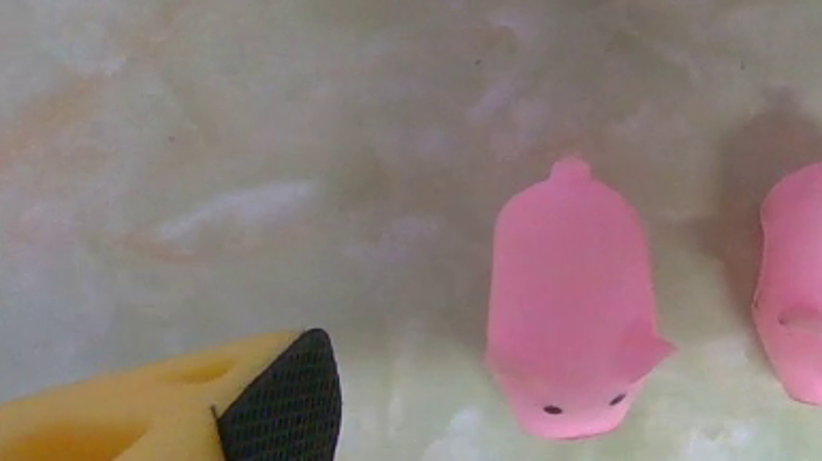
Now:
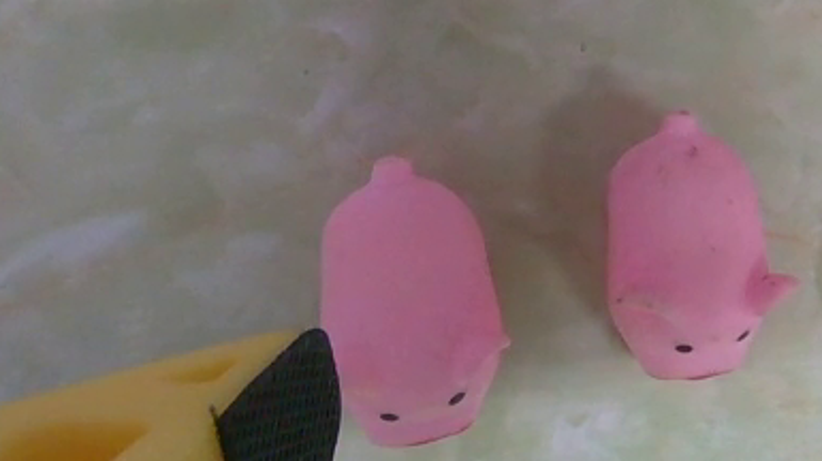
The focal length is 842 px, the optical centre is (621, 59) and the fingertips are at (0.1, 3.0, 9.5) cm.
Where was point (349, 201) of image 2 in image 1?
[525, 194]
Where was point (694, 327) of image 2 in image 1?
out of view
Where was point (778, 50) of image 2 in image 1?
out of view
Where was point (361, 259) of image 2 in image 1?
[539, 253]
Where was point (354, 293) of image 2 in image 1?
[524, 285]
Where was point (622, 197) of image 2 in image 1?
[785, 220]
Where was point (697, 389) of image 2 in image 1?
out of view
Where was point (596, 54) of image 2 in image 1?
[755, 74]
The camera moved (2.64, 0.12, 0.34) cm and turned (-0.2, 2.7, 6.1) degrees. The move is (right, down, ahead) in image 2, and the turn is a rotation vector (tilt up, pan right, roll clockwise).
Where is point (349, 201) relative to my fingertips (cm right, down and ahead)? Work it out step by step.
Match in image 1: (525, 194)
Lens distortion: small
Without the rotation = (525, 194) rotated by (0.2, -2.7, -6.1) degrees = (500, 203)
Disparity in x = 500 - 349 = 151 px
Pixels from centre = 500 - 621 = -121 px
Depth = (focal length × move right - pixels from centre × move ahead) / disparity = (842 × 2.64 - (-121) × 0.34) / 151 = (2222.88 - (-41.14)) / 151 = 2264.02 / 151 = 15.0 cm
Right of the camera = (x - centre x) × depth / focal length = (349 - 621) × 15.0 / 842 = -4.8 cm
Down from the camera = (y - centre y) × depth / focal length = (201 - 59) × 15.0 / 842 = 2.5 cm
From the fingertips = (right, down, depth) - fingertips = (-4.8, 2.5, 15.0) - (0.1, 3.0, 9.5) = (-4.9, -0.5, 5.5) cm
Between the fingers? no
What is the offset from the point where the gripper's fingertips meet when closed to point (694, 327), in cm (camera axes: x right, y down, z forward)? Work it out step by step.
Match in image 1: out of view, so can't triangulate
Estimated depth ≈ 14.8 cm
Right of the camera = (x - centre x) × depth / focal length = (694 - 621) × 14.8 / 842 = 1.3 cm
Down from the camera = (y - centre y) × depth / focal length = (327 - 59) × 14.8 / 842 = 4.7 cm
From the fingertips = (right, down, depth) - fingertips = (1.3, 4.7, 14.8) - (0.1, 3.0, 9.5) = (1.2, 1.7, 5.3) cm
Between the fingers? no
